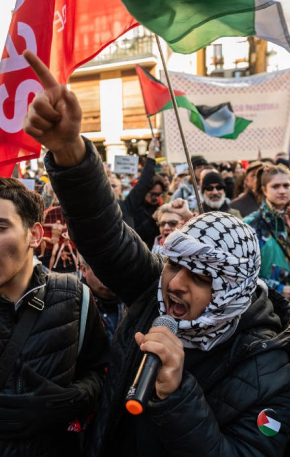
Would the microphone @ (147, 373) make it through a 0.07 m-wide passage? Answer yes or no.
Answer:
Yes
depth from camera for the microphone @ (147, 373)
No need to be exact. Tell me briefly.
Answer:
1.5 m from the camera.
